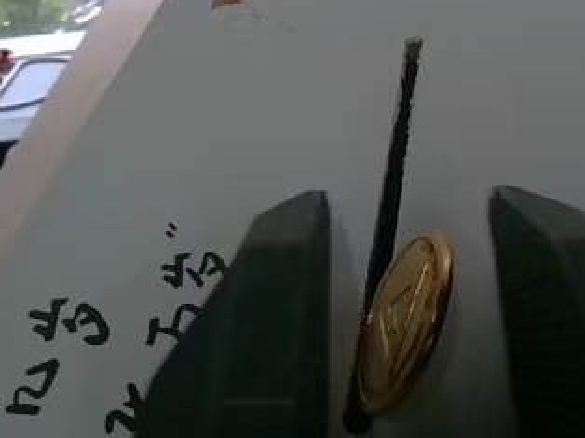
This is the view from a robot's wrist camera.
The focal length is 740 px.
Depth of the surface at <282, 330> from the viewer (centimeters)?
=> Depth: 6.9 cm.
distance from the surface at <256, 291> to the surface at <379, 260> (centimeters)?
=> Somewhere around 3.8 cm.
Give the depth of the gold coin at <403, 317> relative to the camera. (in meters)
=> It's 0.086 m away.
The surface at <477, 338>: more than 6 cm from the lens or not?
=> yep
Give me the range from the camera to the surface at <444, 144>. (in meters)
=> It's roughly 0.122 m from the lens.
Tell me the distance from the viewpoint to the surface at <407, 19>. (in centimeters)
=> 14.6 cm.
